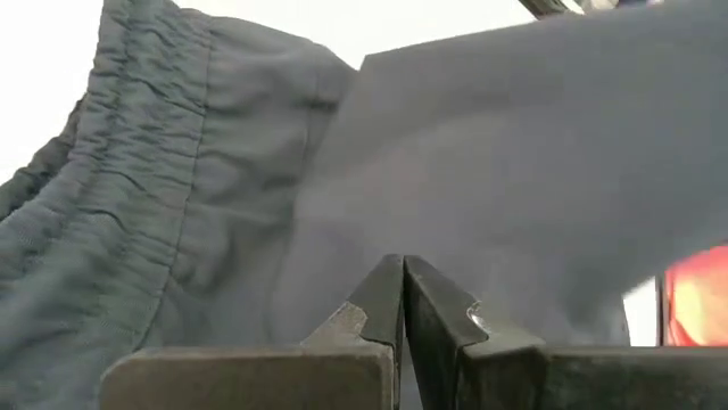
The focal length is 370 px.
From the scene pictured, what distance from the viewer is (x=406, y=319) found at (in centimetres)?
9.1

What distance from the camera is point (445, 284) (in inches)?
3.29

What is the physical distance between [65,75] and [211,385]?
246 mm

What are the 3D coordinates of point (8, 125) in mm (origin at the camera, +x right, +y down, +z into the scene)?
(-180, -41, 183)

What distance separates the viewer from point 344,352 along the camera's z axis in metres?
0.035

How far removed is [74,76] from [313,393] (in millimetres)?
251

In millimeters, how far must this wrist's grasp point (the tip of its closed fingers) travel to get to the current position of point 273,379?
76

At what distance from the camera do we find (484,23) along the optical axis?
462mm

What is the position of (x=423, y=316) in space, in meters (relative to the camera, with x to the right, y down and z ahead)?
(0.012, 0.023, 0.079)

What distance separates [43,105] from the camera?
194mm

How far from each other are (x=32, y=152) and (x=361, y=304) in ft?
0.673

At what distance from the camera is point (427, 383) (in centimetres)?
7.9

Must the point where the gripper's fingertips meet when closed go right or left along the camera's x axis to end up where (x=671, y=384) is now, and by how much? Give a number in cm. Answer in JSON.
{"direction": "right", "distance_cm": 1.9}

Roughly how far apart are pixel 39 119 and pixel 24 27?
60 mm

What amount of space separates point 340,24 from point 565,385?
352mm

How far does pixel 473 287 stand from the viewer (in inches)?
6.95

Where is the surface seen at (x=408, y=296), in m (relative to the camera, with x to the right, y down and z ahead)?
(0.010, 0.021, 0.089)

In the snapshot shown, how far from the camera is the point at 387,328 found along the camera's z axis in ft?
0.210

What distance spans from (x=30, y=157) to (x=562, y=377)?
0.241 metres

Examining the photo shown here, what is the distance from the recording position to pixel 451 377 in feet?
0.206

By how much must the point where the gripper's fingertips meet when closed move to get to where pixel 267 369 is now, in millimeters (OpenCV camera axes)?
(-20, -4, -74)
